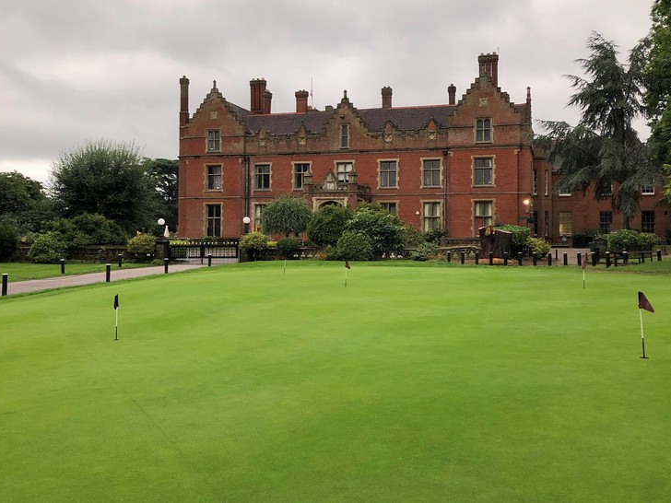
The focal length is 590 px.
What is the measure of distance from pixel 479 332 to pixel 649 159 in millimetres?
34081

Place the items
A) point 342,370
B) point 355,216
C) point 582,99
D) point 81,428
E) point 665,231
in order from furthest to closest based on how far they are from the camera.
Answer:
point 665,231 → point 582,99 → point 355,216 → point 342,370 → point 81,428

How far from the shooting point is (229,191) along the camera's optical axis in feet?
173

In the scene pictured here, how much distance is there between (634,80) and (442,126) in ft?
47.0

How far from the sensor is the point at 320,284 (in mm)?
18627

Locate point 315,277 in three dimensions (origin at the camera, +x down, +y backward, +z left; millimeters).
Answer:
(935, -21134, 701)

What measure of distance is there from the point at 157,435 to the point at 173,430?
0.16 metres

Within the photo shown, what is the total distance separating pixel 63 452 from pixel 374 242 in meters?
29.3

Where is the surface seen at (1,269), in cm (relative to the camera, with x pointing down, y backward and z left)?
(99, -3319, 1846)

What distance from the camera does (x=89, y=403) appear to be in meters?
6.38

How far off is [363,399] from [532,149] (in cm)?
4730

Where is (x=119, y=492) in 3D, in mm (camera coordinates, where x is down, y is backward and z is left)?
(1708, -4235, 1531)

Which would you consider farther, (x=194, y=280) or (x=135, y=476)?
(x=194, y=280)

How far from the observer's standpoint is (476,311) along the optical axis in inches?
476

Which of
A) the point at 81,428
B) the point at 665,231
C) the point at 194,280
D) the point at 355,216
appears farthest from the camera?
the point at 665,231

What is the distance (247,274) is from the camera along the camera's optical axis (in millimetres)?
23501

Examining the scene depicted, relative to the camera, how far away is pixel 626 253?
90.4ft

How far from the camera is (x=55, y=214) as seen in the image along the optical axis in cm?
4640

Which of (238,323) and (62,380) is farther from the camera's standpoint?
(238,323)

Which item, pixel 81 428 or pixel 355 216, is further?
pixel 355 216

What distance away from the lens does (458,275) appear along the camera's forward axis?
21316 millimetres

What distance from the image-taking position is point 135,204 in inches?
1862

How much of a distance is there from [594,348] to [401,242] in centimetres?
2616
